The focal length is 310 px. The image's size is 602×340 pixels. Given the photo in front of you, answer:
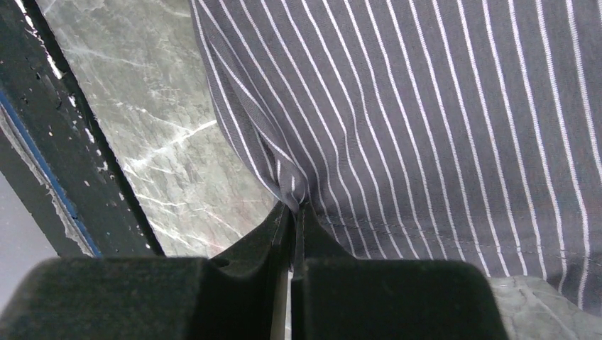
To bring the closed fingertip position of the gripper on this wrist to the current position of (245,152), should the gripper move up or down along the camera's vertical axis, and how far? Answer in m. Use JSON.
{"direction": "up", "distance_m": 0.026}

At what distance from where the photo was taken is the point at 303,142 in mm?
139

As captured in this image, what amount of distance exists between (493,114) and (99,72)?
190 mm

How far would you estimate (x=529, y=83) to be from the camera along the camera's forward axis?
0.102m

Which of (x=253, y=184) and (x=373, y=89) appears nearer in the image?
(x=373, y=89)

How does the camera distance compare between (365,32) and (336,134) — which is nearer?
(365,32)

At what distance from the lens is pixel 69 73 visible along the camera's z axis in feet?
0.568

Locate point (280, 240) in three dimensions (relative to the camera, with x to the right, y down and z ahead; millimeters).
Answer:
(-8, 22, 94)

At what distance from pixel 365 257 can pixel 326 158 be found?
0.180ft

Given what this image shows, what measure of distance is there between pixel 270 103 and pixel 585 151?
118 millimetres

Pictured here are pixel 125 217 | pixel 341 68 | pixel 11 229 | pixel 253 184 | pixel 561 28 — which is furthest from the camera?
pixel 11 229

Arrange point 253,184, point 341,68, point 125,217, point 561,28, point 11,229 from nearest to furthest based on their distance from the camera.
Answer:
point 561,28 < point 341,68 < point 253,184 < point 125,217 < point 11,229

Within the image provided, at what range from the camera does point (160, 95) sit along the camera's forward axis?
0.515ft

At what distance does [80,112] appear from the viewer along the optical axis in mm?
184

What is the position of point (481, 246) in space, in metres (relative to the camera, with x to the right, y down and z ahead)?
(0.076, 0.034, 0.133)

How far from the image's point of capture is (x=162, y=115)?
0.162 m

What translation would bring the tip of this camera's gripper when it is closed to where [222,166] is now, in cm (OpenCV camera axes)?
(-3.9, -2.0, 1.4)

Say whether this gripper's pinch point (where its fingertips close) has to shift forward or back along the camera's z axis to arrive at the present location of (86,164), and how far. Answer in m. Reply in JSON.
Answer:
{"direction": "forward", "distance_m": 0.052}

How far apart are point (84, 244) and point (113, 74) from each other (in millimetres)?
151

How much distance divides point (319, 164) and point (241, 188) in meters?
0.048

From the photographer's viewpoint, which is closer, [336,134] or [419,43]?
[419,43]

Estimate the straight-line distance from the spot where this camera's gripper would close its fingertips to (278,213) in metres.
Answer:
0.027

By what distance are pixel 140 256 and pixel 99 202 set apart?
4.8 cm

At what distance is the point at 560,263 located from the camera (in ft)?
0.404

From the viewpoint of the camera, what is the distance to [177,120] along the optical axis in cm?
16.0

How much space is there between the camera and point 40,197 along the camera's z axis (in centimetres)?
23.1

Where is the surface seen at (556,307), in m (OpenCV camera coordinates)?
(0.109, 0.061, 0.133)
